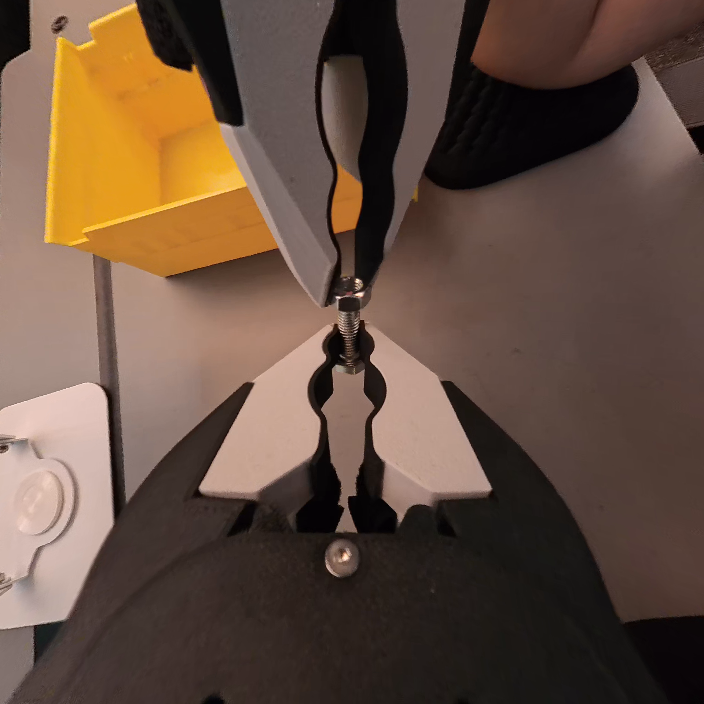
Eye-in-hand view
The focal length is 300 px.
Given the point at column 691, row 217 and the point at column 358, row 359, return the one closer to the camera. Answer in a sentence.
The point at column 358, row 359 sits closer.

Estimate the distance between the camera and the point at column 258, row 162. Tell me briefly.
Approximately 73 mm.

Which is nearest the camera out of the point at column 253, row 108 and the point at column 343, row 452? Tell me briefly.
Should be the point at column 253, row 108.

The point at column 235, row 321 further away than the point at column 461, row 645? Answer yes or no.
Yes.

